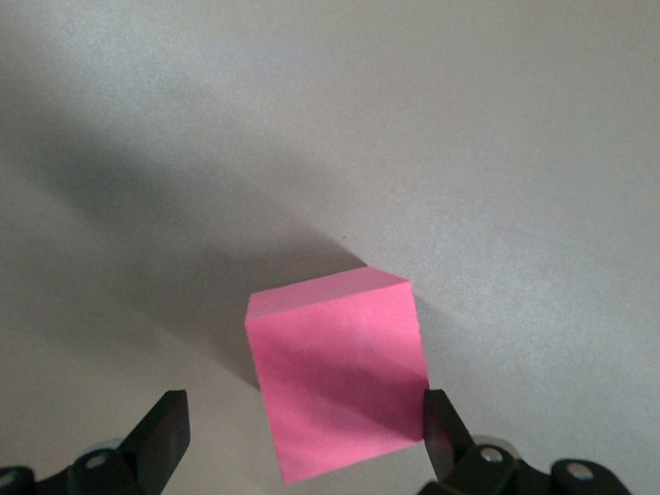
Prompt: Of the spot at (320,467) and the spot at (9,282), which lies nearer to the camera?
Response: The spot at (320,467) is closer.

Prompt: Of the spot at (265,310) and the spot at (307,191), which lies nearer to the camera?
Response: The spot at (265,310) is closer.

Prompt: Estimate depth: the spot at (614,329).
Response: I'd estimate 199 millimetres.

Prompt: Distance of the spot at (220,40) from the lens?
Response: I'd estimate 190 millimetres.

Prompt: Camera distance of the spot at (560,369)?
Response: 201 millimetres.

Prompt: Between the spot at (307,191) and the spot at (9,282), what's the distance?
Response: roughly 157 millimetres

